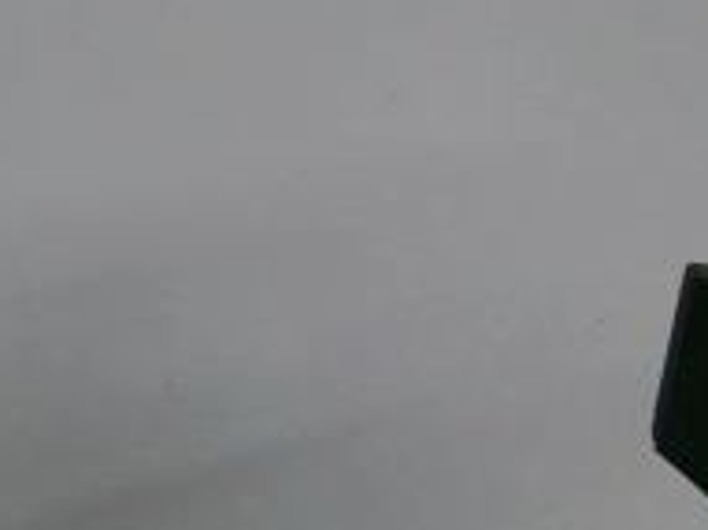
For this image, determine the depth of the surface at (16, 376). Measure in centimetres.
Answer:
Roughly 16.2 cm.
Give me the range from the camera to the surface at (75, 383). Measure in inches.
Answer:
The depth is 6.5 in.
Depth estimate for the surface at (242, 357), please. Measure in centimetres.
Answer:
It's roughly 17.9 cm from the lens.
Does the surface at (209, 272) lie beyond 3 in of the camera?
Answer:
Yes.
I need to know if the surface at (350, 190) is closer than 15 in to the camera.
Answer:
Yes.
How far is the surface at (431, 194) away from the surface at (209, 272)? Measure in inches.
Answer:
Roughly 2.5 in in a straight line.
